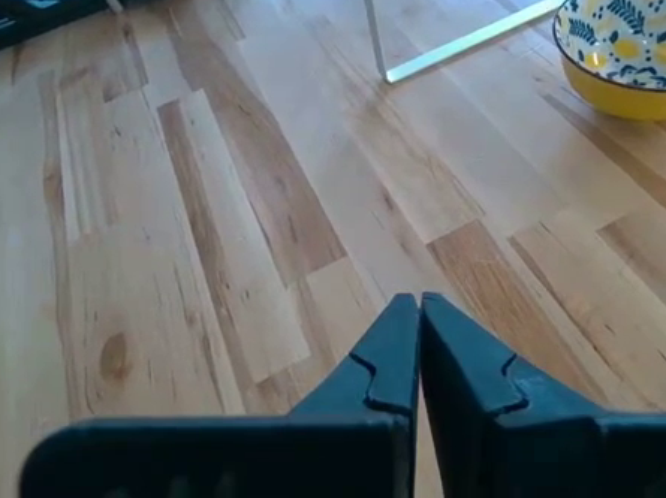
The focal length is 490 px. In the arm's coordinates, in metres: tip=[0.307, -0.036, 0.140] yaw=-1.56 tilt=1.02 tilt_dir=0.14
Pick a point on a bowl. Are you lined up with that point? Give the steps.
Bowl: pixel (660, 33)
Where the gripper would land if lowered straight down: (468, 460)
Gap right in the picture ≈ 0.165 m
Gap up in the picture ≈ 0.261 m
Picture right, in the arm's axes = (cos(yaw), sin(yaw)) = (cos(-1.56), sin(-1.56)) = (0.011, -1.000)
Picture up, in the arm's axes = (-sin(yaw), cos(yaw)) = (1.000, 0.011)
Move = gap right × picture right + gap up × picture up = 0.165 × (0.011, -1.000) + 0.261 × (1.000, 0.011) = (0.263, -0.162) m
Target = tip + move = (0.307, -0.036) + (0.263, -0.162) = (0.570, -0.198) m
Length of the move = √(0.263² + (-0.162)²) = 0.309 m
Lined up (within 0.02 m)? 0.309 ≥ 0.02, so no
